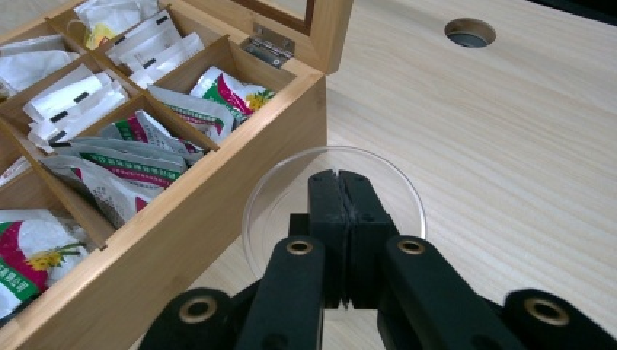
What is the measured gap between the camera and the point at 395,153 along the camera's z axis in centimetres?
25.0

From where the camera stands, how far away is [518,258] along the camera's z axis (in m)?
0.20

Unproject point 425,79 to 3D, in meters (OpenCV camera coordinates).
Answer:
(0.109, -0.087, 0.291)

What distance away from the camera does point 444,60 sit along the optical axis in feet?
1.00

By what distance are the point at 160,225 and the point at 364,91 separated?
210 millimetres

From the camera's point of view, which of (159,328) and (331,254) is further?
(331,254)

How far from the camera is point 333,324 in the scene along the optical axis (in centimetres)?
18.9

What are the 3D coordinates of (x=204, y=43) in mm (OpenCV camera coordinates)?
(-79, -101, 242)

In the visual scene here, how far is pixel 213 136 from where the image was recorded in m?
0.19

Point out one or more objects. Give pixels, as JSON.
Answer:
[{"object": "cup", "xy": [280, 207]}]

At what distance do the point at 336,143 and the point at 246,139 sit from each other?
0.346 ft

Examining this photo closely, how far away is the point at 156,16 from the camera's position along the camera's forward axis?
0.24 m

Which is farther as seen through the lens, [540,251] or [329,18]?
[540,251]

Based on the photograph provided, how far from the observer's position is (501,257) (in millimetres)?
201

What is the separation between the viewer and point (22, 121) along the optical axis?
0.687 feet

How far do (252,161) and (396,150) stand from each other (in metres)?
0.12

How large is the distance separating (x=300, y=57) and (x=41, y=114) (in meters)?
0.18

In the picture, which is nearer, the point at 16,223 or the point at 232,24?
the point at 16,223
